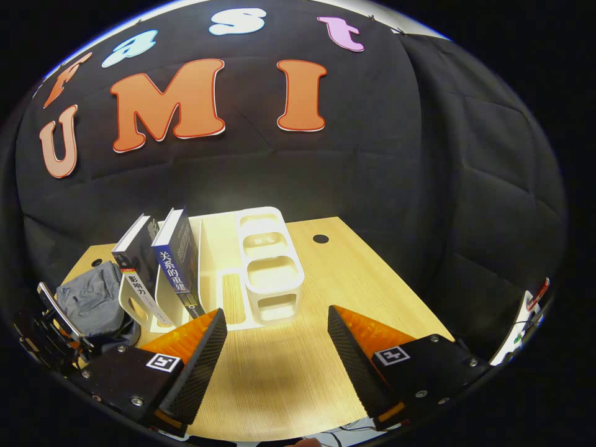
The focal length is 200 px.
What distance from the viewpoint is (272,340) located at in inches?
13.91

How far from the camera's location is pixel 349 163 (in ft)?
2.194

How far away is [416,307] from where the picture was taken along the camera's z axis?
408mm

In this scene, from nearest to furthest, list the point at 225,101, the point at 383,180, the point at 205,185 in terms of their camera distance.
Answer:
the point at 225,101 < the point at 205,185 < the point at 383,180

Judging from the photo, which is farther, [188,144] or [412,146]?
[412,146]

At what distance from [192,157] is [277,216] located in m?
0.336

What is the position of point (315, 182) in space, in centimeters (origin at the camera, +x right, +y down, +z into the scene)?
(6.4, -15.9, 68.0)

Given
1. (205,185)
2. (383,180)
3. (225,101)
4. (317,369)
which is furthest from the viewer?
(383,180)

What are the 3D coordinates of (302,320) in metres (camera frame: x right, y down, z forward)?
(0.018, 0.247, 0.404)

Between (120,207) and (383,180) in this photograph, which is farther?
(383,180)

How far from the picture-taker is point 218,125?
1.535 feet

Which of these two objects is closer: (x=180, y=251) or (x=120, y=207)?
(x=180, y=251)

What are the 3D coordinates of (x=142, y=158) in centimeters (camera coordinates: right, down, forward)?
(-46.1, -23.3, 43.8)

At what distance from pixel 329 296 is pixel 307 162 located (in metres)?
0.461

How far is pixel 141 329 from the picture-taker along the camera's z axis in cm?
30.2

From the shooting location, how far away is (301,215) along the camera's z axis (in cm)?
75.1

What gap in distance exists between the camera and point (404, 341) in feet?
0.261

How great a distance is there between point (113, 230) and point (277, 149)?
2.363ft

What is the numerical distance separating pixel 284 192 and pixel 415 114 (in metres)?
0.701

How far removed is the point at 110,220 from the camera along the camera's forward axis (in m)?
0.506

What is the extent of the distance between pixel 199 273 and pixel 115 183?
0.508 m

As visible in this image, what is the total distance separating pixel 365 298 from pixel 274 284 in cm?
26.3

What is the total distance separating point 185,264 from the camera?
31.6 cm
